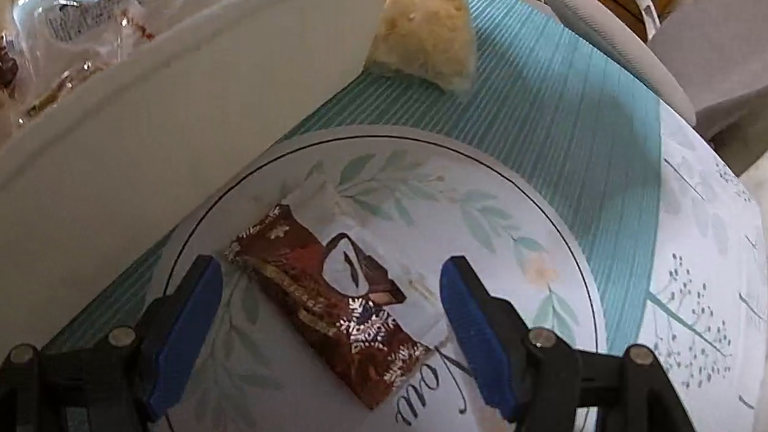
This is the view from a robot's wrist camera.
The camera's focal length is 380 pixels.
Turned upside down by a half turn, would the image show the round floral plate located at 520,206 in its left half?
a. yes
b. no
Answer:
a.
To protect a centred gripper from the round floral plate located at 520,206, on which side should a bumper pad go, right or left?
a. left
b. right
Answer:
b.
